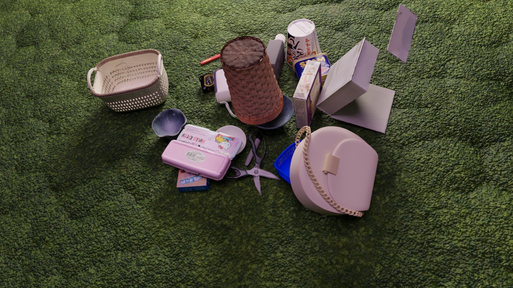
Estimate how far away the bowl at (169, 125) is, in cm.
115.2
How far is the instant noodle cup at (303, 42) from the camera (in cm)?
120.8
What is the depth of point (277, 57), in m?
1.204
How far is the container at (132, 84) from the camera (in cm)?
123.3
